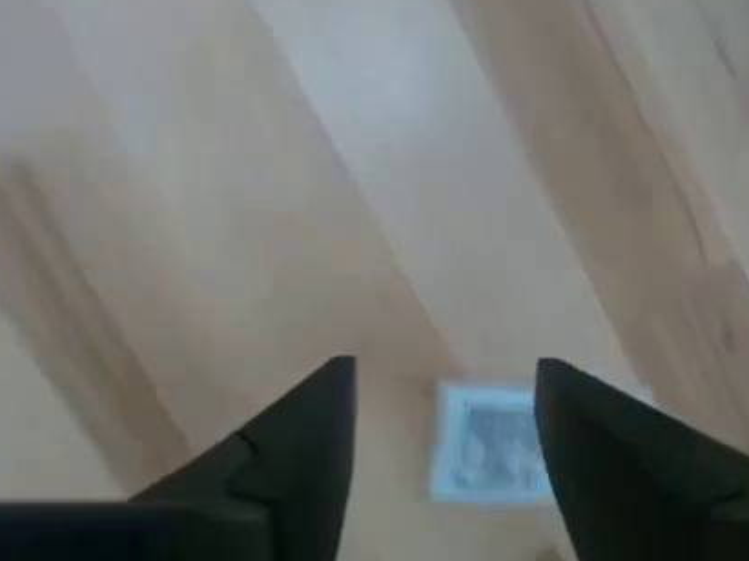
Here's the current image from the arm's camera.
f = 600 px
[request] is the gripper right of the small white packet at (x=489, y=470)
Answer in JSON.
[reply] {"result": false}
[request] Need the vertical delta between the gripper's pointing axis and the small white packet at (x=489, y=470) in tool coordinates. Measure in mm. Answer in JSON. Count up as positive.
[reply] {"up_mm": -53}
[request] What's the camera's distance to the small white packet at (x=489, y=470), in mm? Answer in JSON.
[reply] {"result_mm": 165}
